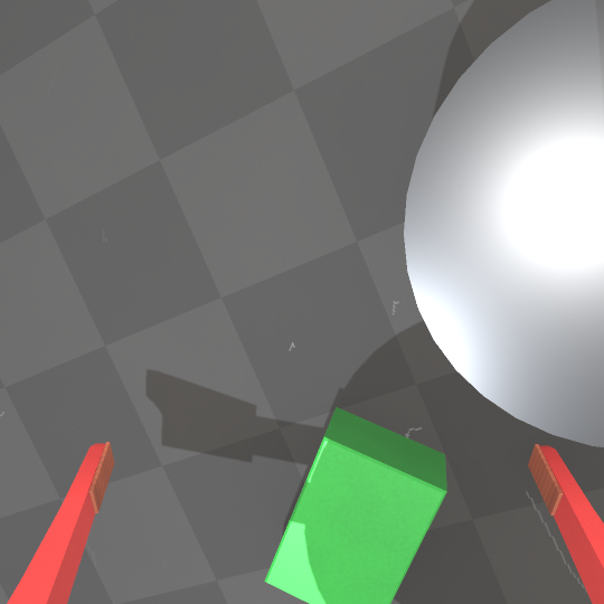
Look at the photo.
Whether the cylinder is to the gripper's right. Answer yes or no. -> yes
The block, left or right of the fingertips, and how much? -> right: 0.009 m
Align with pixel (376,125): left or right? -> right
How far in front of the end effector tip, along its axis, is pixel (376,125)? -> approx. 0.038 m
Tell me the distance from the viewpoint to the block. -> approx. 0.137 m
